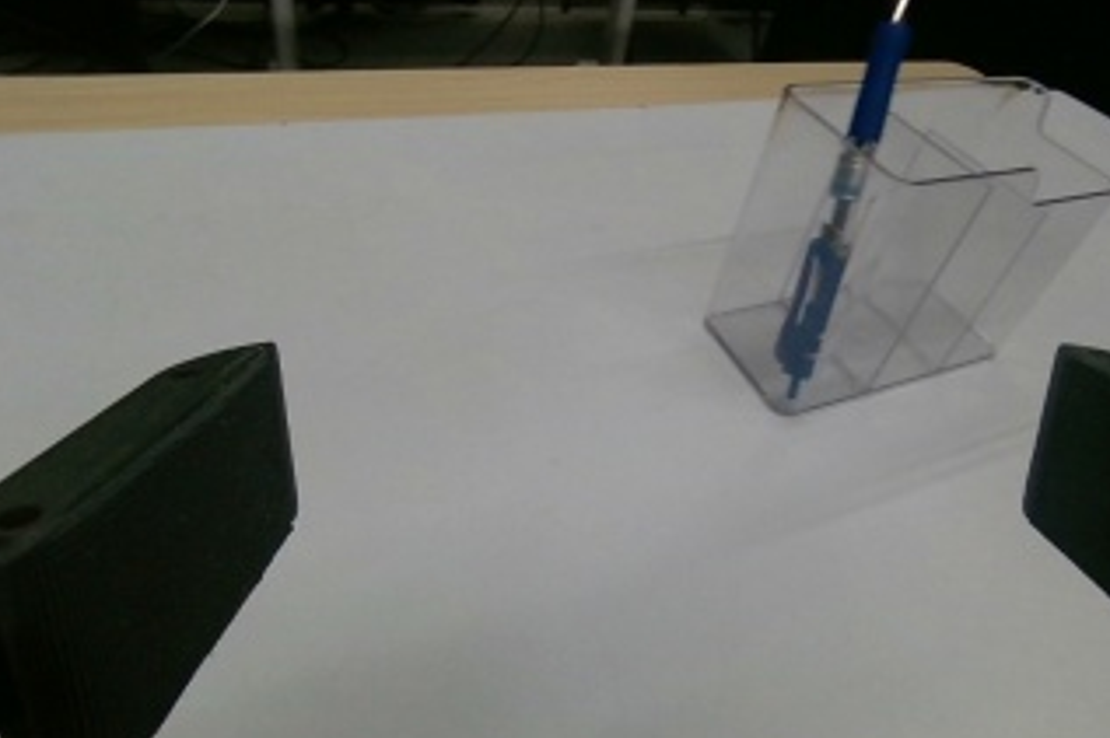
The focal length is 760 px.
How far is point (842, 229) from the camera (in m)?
0.24
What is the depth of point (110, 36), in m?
1.34
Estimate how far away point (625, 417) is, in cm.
27.0
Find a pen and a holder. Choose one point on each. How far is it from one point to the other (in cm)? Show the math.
Pen: pixel (838, 208), depth ~ 23.7 cm
Holder: pixel (936, 243), depth ~ 24.3 cm
Difference in the image plane ~ 3.5 cm
Depth difference = 24.3 - 23.7 = 0.6 cm
Distance = sqrt(difference in the image plane**2 + depth difference**2) = sqrt(3.5**2 + 0.6**2) = 3.6 cm
